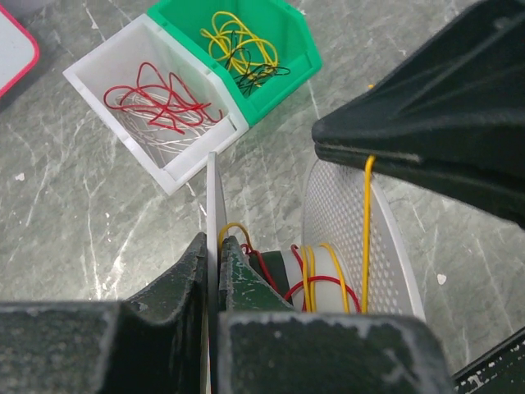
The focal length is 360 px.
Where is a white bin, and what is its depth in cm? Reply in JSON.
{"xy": [142, 43], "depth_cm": 43.3}
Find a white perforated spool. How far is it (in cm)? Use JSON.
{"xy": [333, 205], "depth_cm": 19.0}
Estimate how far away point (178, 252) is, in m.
0.394
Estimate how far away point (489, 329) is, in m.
0.335
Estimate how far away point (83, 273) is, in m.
0.397
